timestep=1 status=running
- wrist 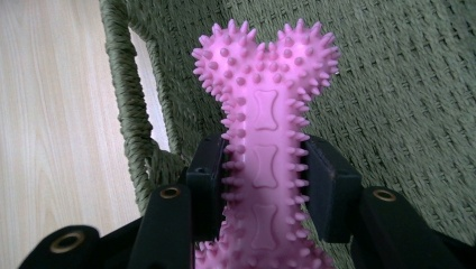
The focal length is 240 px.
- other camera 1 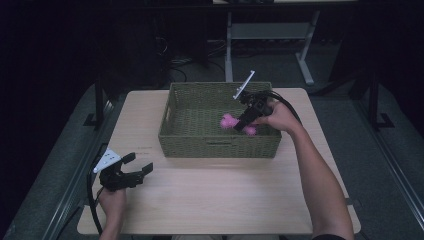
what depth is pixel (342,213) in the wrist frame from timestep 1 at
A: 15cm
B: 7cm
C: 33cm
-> B
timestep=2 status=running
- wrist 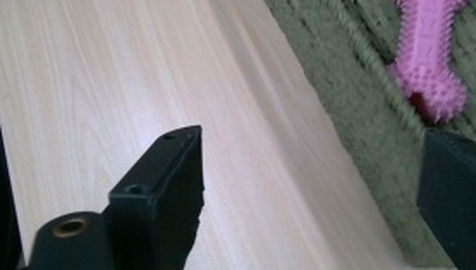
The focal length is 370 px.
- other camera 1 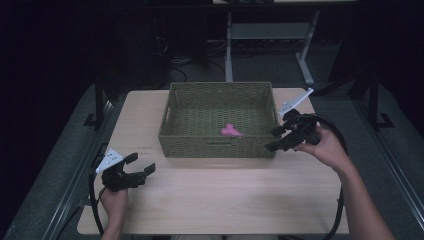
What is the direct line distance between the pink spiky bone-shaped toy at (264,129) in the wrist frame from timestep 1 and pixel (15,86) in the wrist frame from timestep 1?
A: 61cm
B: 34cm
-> B
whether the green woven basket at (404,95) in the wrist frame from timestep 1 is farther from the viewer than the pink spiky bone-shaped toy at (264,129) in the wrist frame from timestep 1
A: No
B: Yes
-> B
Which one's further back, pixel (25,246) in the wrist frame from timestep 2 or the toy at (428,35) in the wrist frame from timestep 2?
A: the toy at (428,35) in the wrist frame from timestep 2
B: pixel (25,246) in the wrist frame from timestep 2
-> B
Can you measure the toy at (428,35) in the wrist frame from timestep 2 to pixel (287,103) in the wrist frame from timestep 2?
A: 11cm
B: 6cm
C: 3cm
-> A
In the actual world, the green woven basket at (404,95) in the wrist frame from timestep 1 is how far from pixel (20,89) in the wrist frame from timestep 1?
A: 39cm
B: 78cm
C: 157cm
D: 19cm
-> A
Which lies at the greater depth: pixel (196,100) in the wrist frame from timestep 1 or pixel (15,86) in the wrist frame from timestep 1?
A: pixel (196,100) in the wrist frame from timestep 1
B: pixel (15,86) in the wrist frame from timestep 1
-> B
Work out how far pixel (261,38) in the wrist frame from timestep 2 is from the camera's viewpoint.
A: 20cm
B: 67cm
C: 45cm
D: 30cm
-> D
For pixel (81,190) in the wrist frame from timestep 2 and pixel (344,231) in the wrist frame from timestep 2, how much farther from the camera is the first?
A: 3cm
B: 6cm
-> B
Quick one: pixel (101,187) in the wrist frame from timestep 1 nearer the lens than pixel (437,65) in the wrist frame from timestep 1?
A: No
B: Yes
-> A
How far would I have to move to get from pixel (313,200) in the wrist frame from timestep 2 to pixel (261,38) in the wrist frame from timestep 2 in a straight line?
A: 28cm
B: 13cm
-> B
